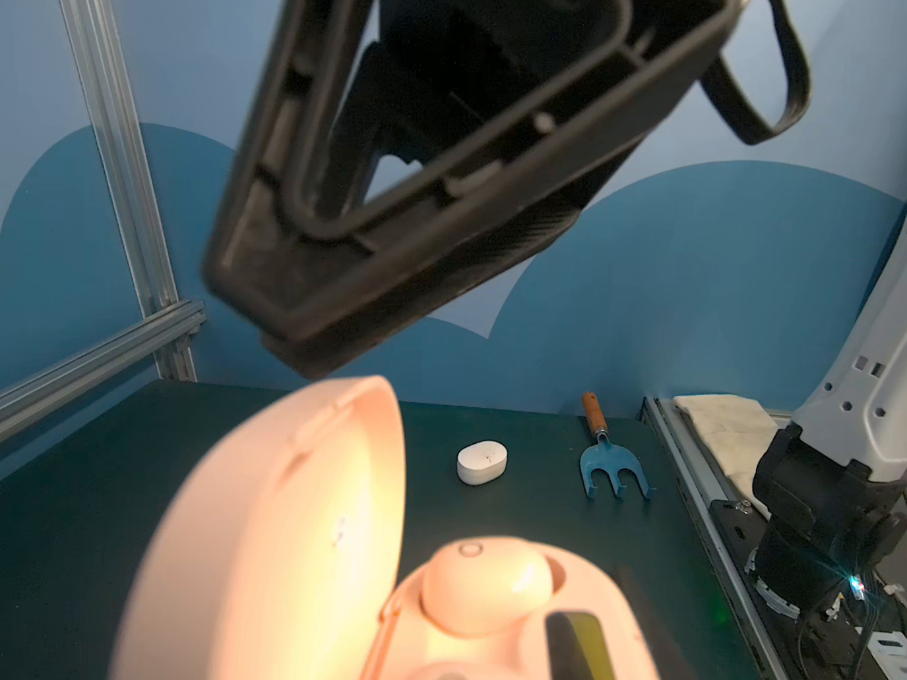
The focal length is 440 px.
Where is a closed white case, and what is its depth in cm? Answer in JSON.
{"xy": [482, 462], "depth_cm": 49.4}
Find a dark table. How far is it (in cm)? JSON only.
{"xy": [10, 555], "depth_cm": 38.1}
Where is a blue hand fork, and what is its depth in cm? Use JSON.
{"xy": [609, 465], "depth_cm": 53.1}
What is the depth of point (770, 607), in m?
0.383
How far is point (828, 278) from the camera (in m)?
0.602
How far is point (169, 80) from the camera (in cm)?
52.6
